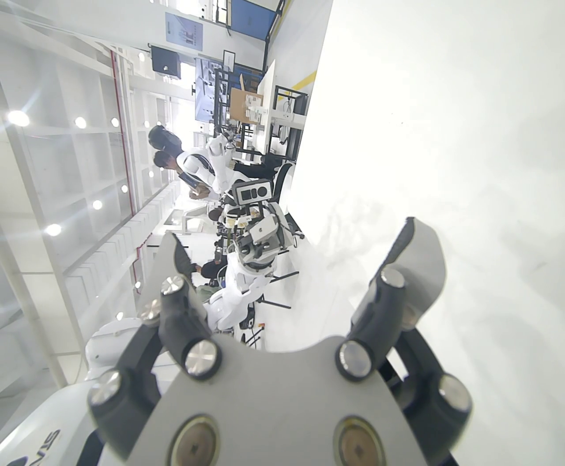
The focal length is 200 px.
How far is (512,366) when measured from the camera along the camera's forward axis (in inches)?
5.64

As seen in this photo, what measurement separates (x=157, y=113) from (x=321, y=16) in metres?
3.955

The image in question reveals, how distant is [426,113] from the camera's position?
0.224 meters

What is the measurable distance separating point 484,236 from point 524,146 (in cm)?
7.3

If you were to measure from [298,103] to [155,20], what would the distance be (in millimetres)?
2851

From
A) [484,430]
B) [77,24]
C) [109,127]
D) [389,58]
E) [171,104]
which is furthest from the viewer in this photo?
[171,104]

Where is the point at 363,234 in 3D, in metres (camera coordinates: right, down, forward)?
(0.110, 0.026, 0.325)

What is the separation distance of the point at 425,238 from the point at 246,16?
4957 mm

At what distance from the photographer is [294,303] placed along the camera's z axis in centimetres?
233.3

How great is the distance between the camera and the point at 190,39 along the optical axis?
3.262 meters

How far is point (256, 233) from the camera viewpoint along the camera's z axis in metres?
0.247

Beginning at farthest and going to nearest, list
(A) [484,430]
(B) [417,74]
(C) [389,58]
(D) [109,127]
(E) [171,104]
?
(E) [171,104]
(D) [109,127]
(C) [389,58]
(B) [417,74]
(A) [484,430]

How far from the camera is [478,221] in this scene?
0.566 feet

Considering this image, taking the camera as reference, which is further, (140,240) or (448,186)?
(140,240)

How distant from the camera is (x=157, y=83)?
12.446 ft

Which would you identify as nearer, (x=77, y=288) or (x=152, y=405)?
(x=152, y=405)

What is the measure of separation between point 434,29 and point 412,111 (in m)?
0.081

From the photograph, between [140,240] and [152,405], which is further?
[140,240]

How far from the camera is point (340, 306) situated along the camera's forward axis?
4.811ft

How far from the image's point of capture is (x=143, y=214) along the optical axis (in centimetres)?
430.2

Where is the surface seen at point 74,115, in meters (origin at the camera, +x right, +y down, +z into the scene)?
(-3.408, -1.589, 3.009)

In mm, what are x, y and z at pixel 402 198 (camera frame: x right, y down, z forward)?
(137, -26, 252)

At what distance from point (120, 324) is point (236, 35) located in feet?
15.771
